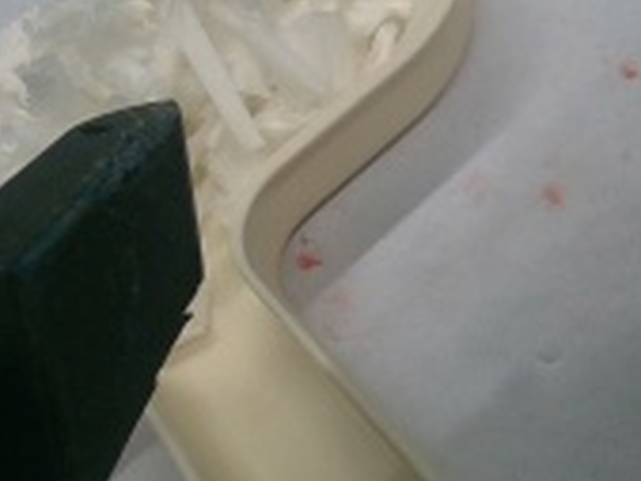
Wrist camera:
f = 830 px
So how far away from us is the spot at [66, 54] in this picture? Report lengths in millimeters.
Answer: 147 millimeters
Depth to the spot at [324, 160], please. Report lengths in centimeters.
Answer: 14.7 centimeters
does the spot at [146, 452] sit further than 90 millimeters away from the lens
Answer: Yes
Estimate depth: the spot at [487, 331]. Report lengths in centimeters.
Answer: 13.4 centimeters
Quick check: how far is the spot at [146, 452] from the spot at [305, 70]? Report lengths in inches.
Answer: 2.8 inches
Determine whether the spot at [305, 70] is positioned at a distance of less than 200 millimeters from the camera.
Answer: Yes
